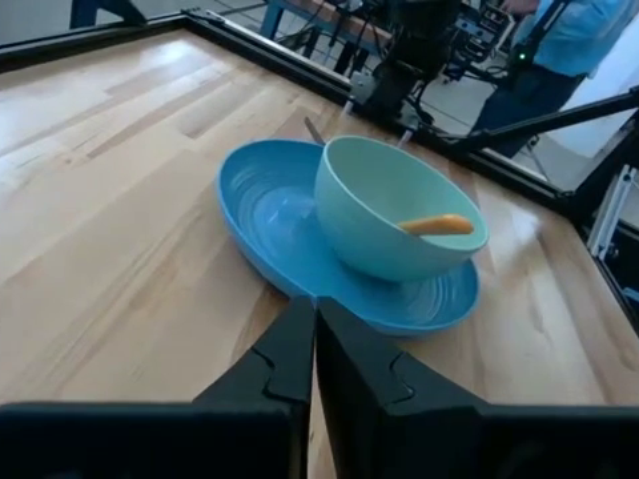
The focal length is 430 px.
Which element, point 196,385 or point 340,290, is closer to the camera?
point 196,385

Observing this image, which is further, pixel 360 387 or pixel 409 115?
pixel 409 115

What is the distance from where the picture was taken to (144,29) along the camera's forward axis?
0.601m

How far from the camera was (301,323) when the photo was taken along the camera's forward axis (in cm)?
8.6

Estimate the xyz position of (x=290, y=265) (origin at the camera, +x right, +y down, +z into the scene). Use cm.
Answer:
(-2.3, 2.1, 34.0)

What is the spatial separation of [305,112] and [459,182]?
256 mm

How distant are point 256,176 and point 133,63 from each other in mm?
270

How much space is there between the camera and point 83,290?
0.827ft

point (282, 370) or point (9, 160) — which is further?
point (9, 160)

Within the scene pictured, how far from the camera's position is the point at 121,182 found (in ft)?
1.130

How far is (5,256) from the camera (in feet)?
0.810

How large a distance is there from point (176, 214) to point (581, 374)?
38.6cm

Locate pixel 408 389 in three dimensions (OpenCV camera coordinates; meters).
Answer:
(0.013, 0.022, 0.063)

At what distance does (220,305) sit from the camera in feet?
0.952

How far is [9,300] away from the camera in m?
0.227

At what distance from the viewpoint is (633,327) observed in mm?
533

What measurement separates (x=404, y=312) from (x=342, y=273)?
0.058m
